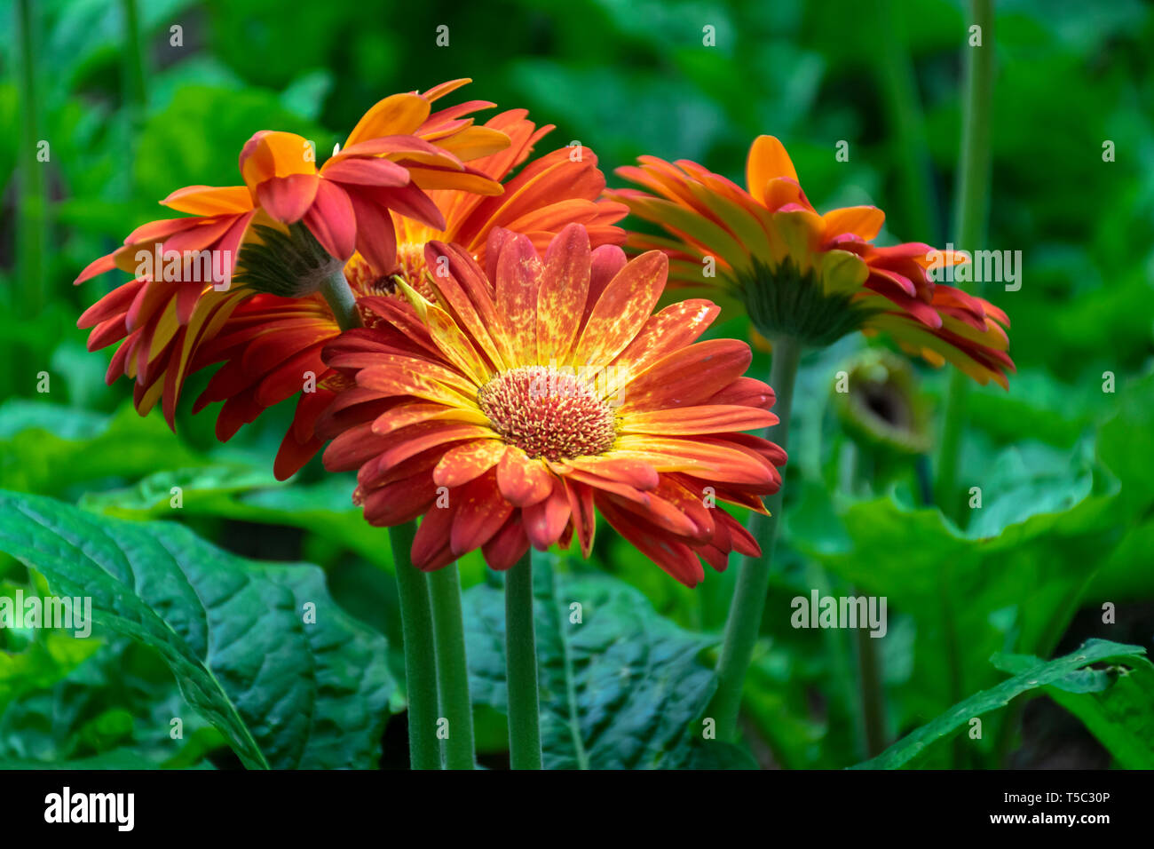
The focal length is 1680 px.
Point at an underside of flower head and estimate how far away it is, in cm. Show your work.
Location: (316, 223)
Opposite edges: (90, 348), (542, 130)
Apparent size = √((542 - 90)² + (348 - 130)²) = 502 px
Physical size ≈ 9.2 cm
Depth = focal length · physical size / apparent size = 1680 · 9.2 / 502 = 30.8 cm
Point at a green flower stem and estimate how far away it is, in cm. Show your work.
Location: (754, 566)
Opposite edges: (723, 740), (793, 341)
Apparent size = √((793 - 723)² + (740 - 341)²) = 405 px
Physical size ≈ 8.7 cm
Depth = focal length · physical size / apparent size = 1680 · 8.7 / 405 = 36.1 cm
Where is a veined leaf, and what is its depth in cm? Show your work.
Location: (598, 672)
Opposite edges: (464, 596), (731, 757)
Apparent size = √((731 - 464)² + (757 - 596)²) = 312 px
Physical size ≈ 7.7 cm
Depth = focal length · physical size / apparent size = 1680 · 7.7 / 312 = 41.5 cm
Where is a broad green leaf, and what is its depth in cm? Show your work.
Location: (972, 566)
Opposite edges: (768, 614), (1118, 528)
Apparent size = √((1118 - 768)² + (614 - 528)²) = 360 px
Physical size ≈ 10.1 cm
Depth = focal length · physical size / apparent size = 1680 · 10.1 / 360 = 47.1 cm
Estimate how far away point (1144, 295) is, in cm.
64.7
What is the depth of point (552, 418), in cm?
31.7
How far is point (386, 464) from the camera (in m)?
0.287
